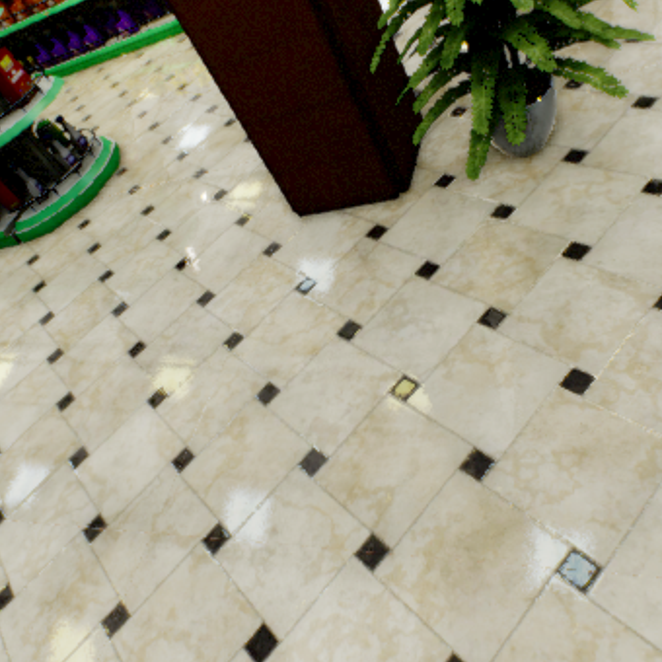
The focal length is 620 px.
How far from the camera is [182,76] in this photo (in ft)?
19.3

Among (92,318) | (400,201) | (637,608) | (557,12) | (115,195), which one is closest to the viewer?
(637,608)

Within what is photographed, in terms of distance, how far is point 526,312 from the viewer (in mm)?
2379

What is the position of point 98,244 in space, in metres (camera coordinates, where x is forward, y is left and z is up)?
(4.31, 1.60, 0.61)

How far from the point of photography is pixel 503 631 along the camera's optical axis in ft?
5.70

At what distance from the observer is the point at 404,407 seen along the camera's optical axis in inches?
92.3

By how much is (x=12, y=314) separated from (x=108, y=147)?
1731 mm

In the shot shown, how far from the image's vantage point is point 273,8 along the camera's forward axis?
2.53m

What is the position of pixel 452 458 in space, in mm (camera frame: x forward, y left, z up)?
(2127, -414, -425)

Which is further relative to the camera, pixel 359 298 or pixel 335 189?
pixel 335 189

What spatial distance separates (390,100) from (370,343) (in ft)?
4.24

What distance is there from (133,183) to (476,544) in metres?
3.85

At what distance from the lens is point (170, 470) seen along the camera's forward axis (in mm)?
2654

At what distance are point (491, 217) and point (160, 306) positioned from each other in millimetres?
1849

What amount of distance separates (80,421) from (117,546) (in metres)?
0.83

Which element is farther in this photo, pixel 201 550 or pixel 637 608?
pixel 201 550

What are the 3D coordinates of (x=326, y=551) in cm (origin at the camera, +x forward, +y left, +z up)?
(211, 1, -73)

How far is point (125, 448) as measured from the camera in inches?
112

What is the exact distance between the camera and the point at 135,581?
237 cm

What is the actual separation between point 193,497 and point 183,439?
312mm

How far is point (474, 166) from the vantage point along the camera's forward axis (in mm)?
2512

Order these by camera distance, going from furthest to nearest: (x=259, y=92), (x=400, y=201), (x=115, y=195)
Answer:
(x=115, y=195), (x=400, y=201), (x=259, y=92)

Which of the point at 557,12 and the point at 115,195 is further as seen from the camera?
the point at 115,195
